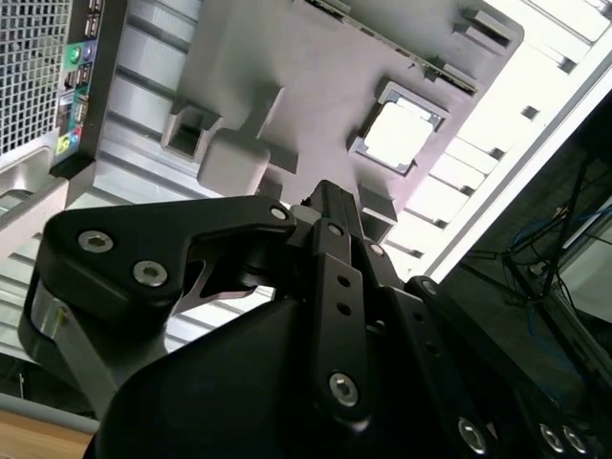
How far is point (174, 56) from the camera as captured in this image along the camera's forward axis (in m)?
0.292

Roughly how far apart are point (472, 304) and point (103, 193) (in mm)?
1454

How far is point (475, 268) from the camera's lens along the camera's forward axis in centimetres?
133.6

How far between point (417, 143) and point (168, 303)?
26.5 cm

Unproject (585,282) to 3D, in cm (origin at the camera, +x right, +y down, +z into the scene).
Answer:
(93.6, 18.7, 124.8)

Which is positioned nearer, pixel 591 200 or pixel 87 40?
pixel 87 40

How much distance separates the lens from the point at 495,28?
0.811 feet

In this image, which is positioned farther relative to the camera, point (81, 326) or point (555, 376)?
point (555, 376)

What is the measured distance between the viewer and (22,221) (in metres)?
0.246

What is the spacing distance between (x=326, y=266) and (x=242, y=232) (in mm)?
25

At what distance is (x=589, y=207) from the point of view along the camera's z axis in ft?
3.955

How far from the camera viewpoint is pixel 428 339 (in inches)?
3.48

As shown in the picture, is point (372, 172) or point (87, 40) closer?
point (87, 40)

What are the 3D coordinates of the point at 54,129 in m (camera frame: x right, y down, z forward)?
(-0.178, -0.069, 0.268)

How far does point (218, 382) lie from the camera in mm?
63

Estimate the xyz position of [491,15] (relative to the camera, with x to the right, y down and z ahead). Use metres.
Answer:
(0.131, -0.148, 0.263)

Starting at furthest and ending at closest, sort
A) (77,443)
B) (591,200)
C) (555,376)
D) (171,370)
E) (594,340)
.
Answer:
(555,376), (591,200), (594,340), (77,443), (171,370)

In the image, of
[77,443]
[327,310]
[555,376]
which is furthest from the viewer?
[555,376]

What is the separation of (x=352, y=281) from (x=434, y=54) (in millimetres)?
244

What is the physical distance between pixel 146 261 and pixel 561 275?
4.791 ft

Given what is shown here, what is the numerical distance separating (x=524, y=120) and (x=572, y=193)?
3.761 feet

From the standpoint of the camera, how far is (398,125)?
11.49 inches

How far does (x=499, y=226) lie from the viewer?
1.292 metres
